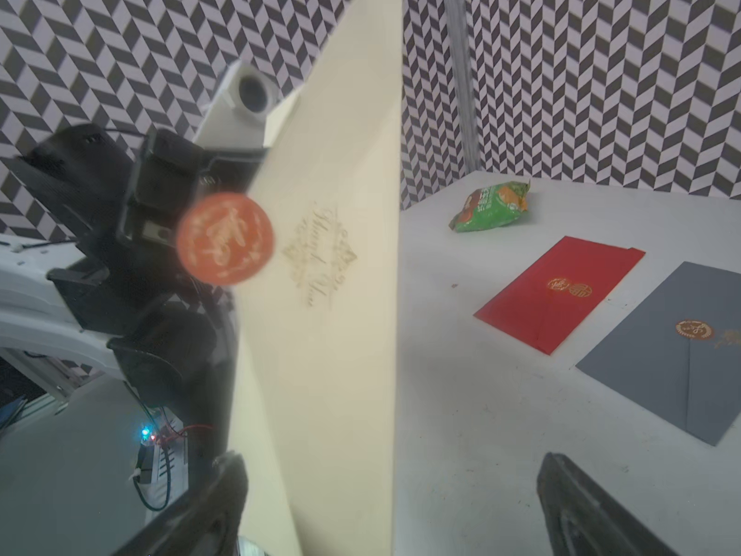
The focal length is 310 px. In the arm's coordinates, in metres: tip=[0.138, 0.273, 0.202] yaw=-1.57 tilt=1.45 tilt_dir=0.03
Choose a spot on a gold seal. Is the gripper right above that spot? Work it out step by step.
Gold seal: at (693, 329)
Spot straight below the gripper: below the image
Error right in the image ~ 0.276 m
Error up in the image ~ 0.188 m
Image right, in the arm's axes = (cos(yaw), sin(yaw)) = (cos(-1.57), sin(-1.57)) = (0.001, -1.000)
Image up, in the arm's axes = (-sin(yaw), cos(yaw)) = (1.000, 0.001)
Move = error right * image right + error up * image up = 0.276 * (0.001, -1.000) + 0.188 * (1.000, 0.001) = (0.188, -0.276) m
Goal = tip + move = (0.138, 0.273) + (0.188, -0.276) = (0.326, -0.003) m
Length of the move = sqrt(0.188**2 + (-0.276)**2) = 0.334 m
Lined up (within 0.02 m)? 0.334 >= 0.02, so no
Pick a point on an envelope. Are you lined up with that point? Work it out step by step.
Envelope: at (687, 356)
Spot straight below the gripper: below the image
Error right in the image ~ 0.250 m
Error up in the image ~ 0.161 m
Image right, in the arm's axes = (cos(yaw), sin(yaw)) = (cos(-1.57), sin(-1.57)) = (0.001, -1.000)
Image up, in the arm's axes = (-sin(yaw), cos(yaw)) = (1.000, 0.001)
Move = error right * image right + error up * image up = 0.250 * (0.001, -1.000) + 0.161 * (1.000, 0.001) = (0.161, -0.250) m
Goal = tip + move = (0.138, 0.273) + (0.161, -0.250) = (0.299, 0.023) m
Length of the move = sqrt(0.161**2 + (-0.250)**2) = 0.297 m
Lined up (within 0.02 m)? 0.297 >= 0.02, so no
